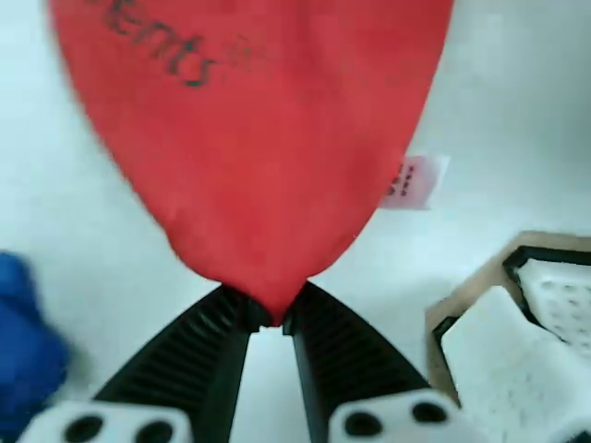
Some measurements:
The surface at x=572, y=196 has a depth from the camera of 204mm.
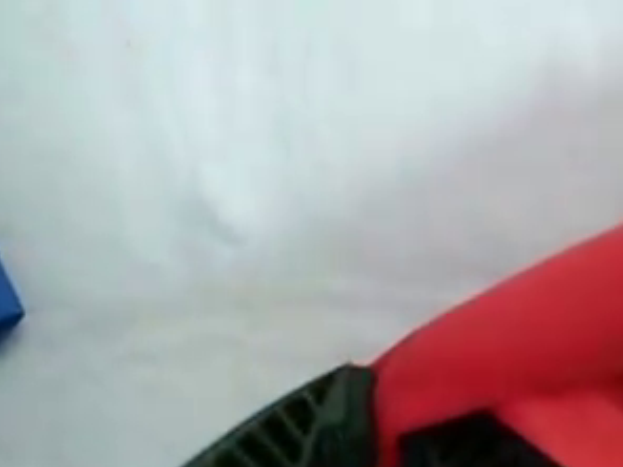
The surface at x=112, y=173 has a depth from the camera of 161mm.
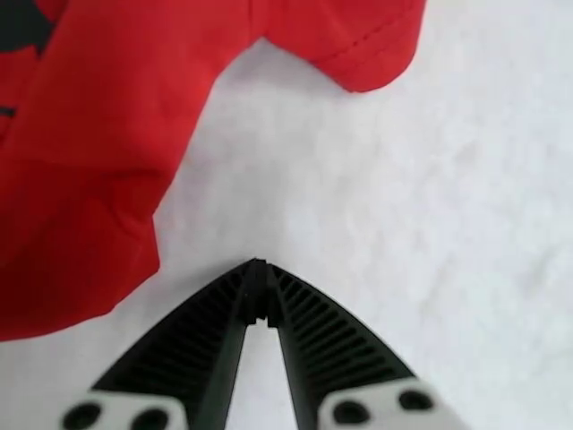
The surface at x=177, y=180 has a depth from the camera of 125mm.
